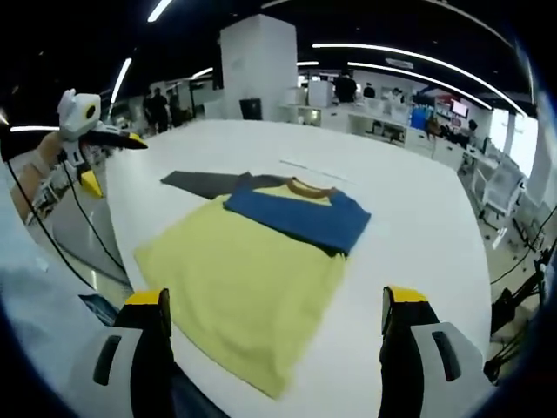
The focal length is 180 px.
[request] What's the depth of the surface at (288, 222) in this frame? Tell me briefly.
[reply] About 0.365 m.
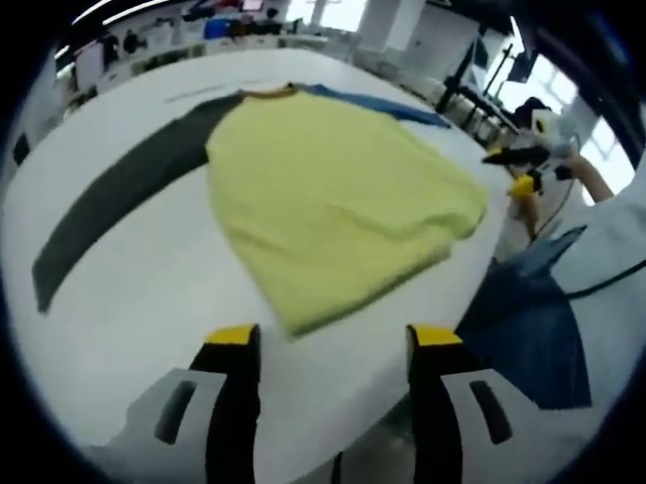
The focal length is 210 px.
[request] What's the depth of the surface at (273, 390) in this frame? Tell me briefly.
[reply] About 0.104 m.
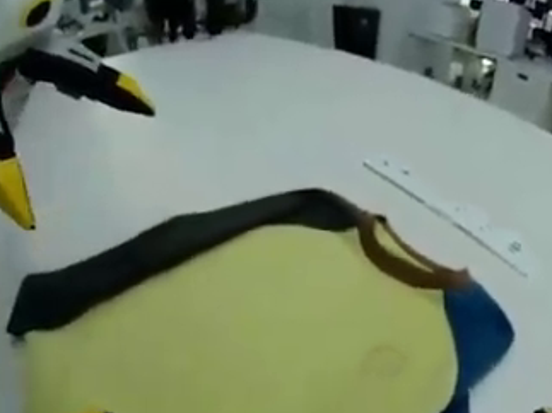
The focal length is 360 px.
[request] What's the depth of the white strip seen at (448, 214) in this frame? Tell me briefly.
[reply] About 0.426 m.
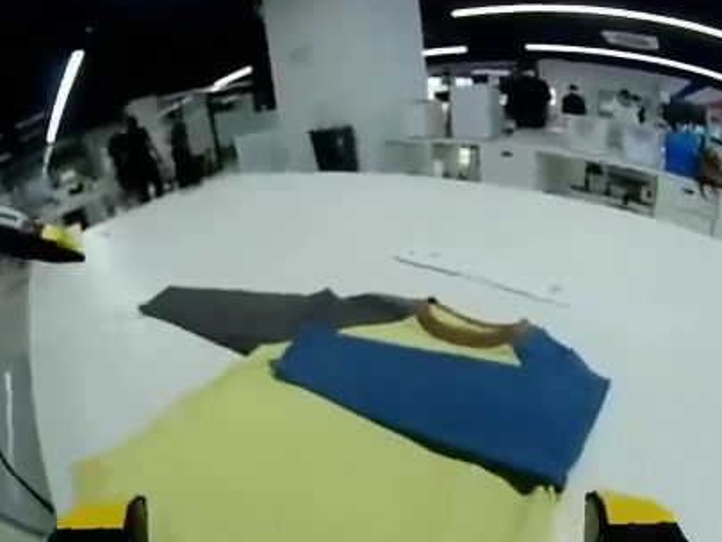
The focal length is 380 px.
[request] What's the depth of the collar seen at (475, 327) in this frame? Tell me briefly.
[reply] About 0.396 m.
